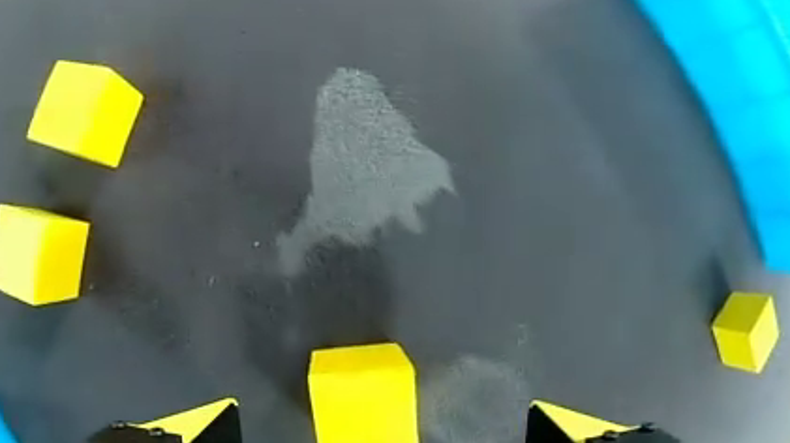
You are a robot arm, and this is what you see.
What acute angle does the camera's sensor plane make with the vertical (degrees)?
80
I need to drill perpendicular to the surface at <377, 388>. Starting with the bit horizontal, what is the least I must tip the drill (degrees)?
88
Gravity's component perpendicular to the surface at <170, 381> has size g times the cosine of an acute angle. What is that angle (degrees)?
0
